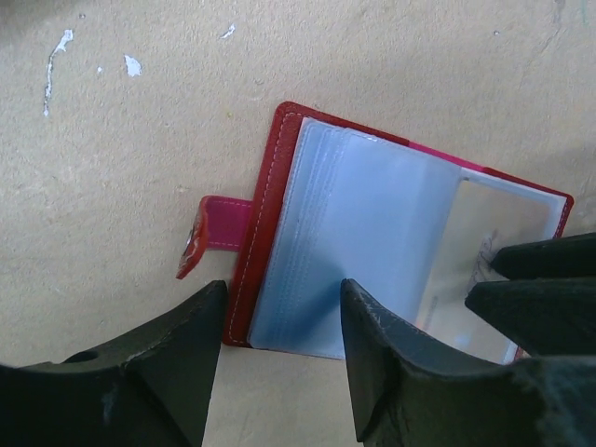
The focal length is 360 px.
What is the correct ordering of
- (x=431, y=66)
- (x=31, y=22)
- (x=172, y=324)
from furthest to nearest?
(x=431, y=66)
(x=31, y=22)
(x=172, y=324)

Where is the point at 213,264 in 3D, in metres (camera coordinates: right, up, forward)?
(-0.037, -0.016, 0.149)

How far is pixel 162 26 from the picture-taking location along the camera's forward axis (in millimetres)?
127

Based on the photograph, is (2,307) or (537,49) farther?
(537,49)

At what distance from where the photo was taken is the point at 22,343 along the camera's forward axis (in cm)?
13.7

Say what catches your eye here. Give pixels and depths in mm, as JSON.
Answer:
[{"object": "card holder", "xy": [372, 242], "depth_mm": 157}]

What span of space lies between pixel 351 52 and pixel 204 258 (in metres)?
0.103

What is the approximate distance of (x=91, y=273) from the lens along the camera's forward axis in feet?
0.454

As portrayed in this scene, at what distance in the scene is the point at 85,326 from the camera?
14.2cm

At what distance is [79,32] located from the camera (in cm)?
12.2

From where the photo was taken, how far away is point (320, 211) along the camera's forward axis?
5.84 inches

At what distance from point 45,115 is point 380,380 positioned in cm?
13.6

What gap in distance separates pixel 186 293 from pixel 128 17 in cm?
10.4

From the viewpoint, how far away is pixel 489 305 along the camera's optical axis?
5.67 inches

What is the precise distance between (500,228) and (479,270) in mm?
24

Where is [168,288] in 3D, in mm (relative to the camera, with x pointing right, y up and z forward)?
(-55, -25, 147)

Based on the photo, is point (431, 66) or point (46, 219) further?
point (431, 66)

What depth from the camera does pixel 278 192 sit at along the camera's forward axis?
0.147m
